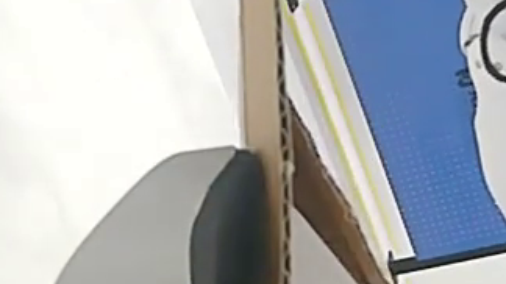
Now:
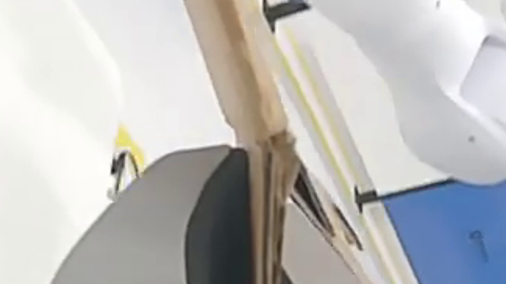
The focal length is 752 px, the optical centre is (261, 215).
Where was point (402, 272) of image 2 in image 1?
out of view
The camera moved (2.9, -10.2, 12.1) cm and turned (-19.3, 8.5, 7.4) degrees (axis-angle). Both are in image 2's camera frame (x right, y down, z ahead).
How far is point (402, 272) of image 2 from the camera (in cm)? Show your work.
Match in image 1: out of view, so can't triangulate
Depth by eye ~ 465.9 cm
